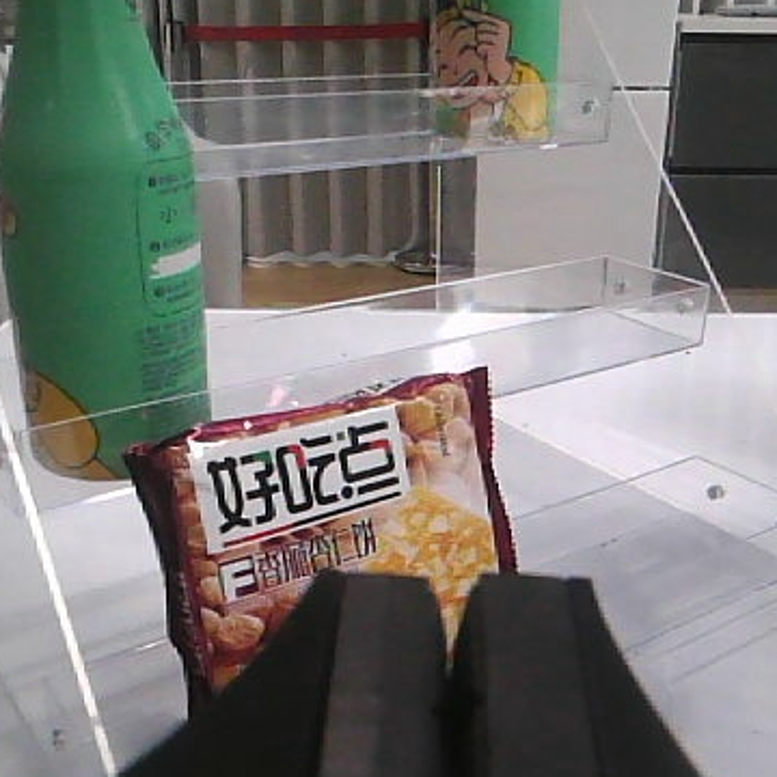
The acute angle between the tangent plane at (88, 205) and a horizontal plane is 88 deg.
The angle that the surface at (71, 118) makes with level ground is 68 deg.
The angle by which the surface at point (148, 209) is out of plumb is 0 deg.
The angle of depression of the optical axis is 21 deg.
